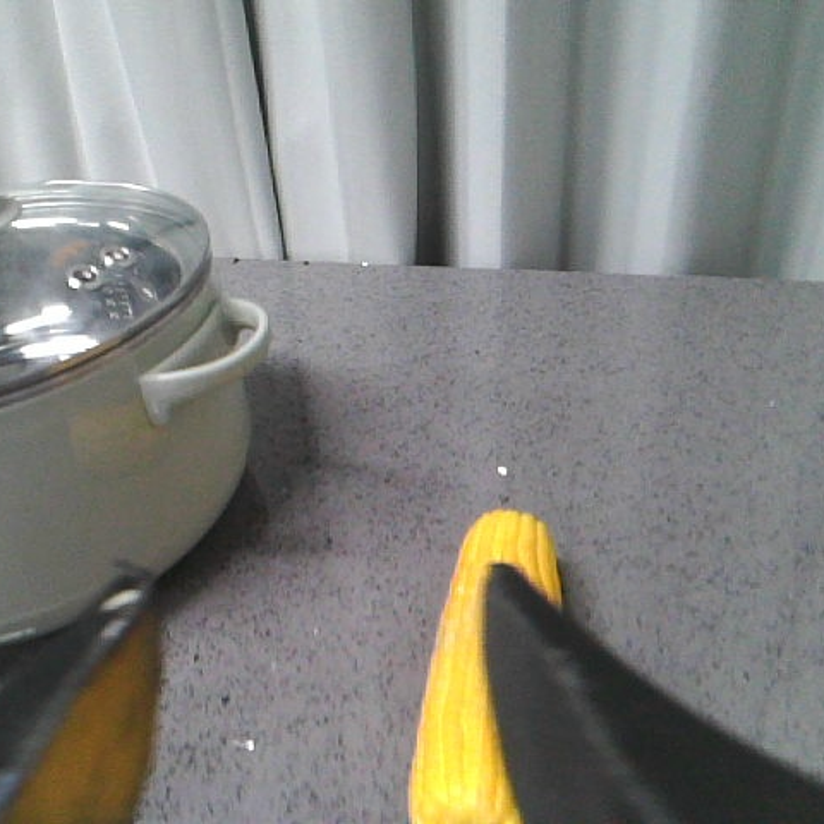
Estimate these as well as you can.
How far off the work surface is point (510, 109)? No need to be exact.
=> Approx. 115 millimetres.
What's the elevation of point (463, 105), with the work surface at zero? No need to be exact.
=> Approx. 117 millimetres.
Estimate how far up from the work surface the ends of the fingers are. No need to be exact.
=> Approx. 205 millimetres.
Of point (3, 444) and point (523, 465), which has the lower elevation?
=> Point (523, 465).
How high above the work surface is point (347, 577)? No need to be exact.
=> Approx. 0 millimetres.
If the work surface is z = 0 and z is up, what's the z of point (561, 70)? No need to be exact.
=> Approx. 135 millimetres.
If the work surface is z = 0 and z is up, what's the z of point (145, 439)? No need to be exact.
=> Approx. 93 millimetres.
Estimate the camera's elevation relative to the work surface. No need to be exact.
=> Approx. 296 millimetres.
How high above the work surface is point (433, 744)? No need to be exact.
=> Approx. 41 millimetres.
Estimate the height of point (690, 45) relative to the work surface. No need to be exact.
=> Approx. 155 millimetres.
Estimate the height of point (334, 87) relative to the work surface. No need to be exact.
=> Approx. 136 millimetres.
